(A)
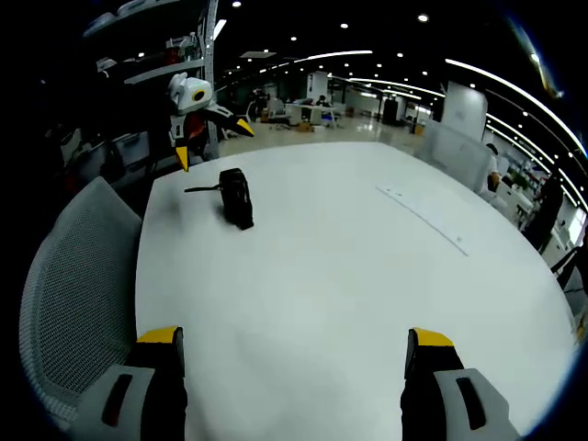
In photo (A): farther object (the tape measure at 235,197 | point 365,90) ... point 365,90
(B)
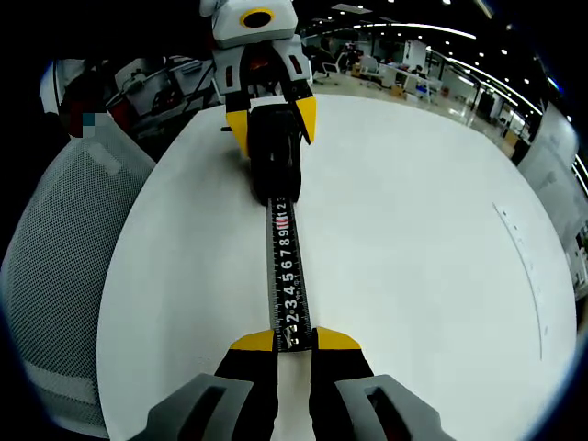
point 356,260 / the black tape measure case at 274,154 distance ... 115 mm
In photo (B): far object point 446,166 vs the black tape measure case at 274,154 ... point 446,166
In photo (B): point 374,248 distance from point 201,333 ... 158 mm
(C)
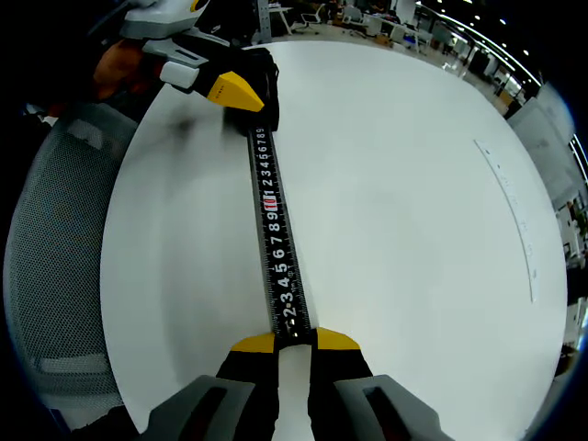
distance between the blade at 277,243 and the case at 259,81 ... 151 mm
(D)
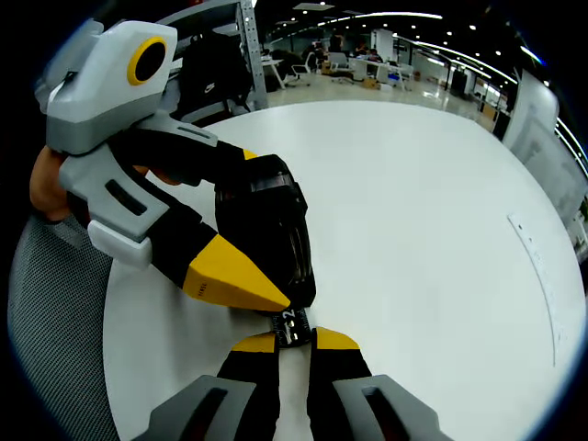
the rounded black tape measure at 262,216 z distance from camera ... 93 mm
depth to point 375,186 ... 204 mm
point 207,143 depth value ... 123 mm
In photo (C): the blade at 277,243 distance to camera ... 125 mm
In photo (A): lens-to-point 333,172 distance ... 543 mm
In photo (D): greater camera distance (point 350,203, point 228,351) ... point 350,203
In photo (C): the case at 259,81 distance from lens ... 139 mm
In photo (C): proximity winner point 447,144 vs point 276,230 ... point 276,230
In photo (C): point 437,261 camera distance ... 141 mm
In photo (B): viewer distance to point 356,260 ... 156 mm
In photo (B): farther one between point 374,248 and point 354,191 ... point 354,191
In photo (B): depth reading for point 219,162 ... 237 mm
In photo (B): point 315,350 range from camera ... 80 mm
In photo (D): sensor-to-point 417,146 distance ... 265 mm
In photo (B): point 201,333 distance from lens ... 120 mm
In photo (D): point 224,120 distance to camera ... 378 mm
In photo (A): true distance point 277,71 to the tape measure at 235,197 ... 5745 mm
